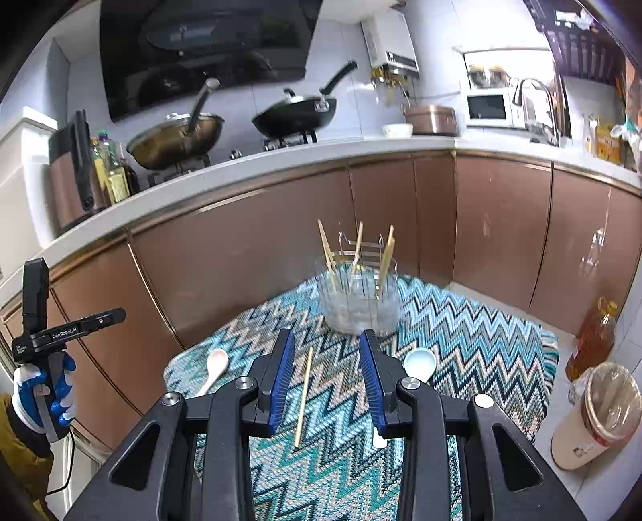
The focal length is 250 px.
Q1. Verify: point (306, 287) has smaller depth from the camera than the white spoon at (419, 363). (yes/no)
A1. No.

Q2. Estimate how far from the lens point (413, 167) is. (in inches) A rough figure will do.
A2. Approximately 30 in.

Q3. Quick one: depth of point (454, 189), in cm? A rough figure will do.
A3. 95 cm.

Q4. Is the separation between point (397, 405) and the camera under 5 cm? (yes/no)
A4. No.

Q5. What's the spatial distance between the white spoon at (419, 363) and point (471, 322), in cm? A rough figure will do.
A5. roughly 16 cm

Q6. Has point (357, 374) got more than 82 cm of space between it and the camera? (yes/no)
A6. No.

